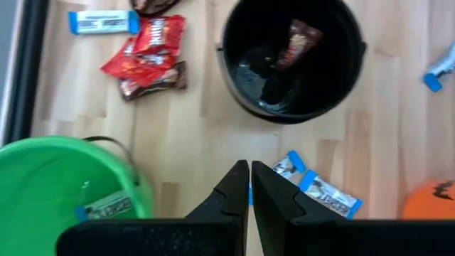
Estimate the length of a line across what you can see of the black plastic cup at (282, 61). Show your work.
Real span ≈ 14.8 cm
Edge pixels: (219, 61), (362, 61)
Apparent span = 362 − 219 = 143 px
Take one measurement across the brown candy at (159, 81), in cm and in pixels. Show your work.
Real span ≈ 9.2 cm
Edge pixels: (122, 93), (186, 74)
Apparent span = √((186 − 122)² + (93 − 74)²) = 67 px
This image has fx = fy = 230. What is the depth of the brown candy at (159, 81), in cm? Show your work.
Distance = focal length × real span ÷ apparent span = 230 × 9.2 ÷ 67 = 31.6 cm
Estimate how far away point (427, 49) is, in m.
0.367
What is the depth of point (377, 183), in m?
0.346
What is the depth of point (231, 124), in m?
0.336
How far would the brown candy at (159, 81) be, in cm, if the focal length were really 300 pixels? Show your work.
Distance = focal length × real span ÷ apparent span = 300 × 9.2 ÷ 67 = 41.2 cm
